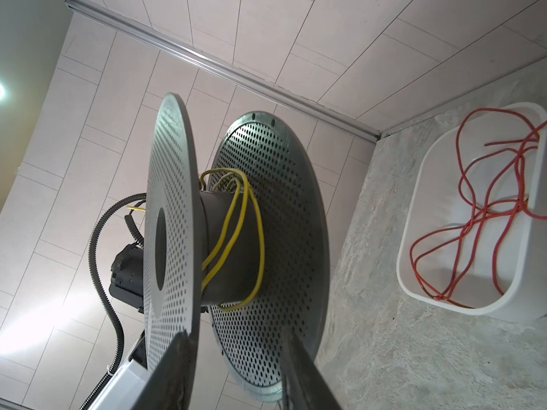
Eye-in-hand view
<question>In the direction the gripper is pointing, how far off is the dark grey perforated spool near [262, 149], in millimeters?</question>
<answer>The dark grey perforated spool near [262, 149] is 110 millimeters ahead.</answer>
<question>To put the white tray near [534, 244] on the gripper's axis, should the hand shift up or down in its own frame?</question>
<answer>For pointing at the white tray near [534, 244], the required vertical shift in the end effector's frame is down.</answer>
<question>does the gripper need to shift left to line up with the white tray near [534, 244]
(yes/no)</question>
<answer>no</answer>
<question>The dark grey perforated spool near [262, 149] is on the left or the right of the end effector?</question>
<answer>It's right for the dark grey perforated spool near [262, 149].</answer>
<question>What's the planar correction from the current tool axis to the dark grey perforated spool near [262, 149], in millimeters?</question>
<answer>Aligning the claw with the dark grey perforated spool near [262, 149] in gripper coordinates takes 21 millimeters right and 35 millimeters up.</answer>
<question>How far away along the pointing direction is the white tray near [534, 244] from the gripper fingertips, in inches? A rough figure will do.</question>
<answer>Something like 6 inches.</answer>
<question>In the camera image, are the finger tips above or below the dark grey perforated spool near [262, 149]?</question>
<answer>The finger tips appear below the dark grey perforated spool near [262, 149] in the camera image.</answer>
